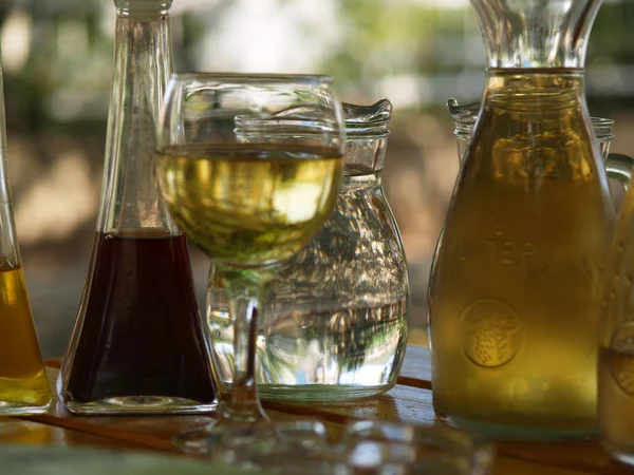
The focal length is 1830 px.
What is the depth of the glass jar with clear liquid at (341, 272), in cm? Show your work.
Endpoints: (343, 103), (343, 401)
Real size ≈ 13.8 cm
Size in pixels = 401 - 103 = 298 px
Distance from the camera = focal length · real size / size in pixels = 1830 · 13.8 / 298 = 84.7 cm
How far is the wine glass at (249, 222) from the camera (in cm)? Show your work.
Endpoints: (202, 72), (202, 453)
Real size ≈ 15.5 cm
Size in pixels = 453 - 72 = 381 px
Distance from the camera = focal length · real size / size in pixels = 1830 · 15.5 / 381 = 74.4 cm
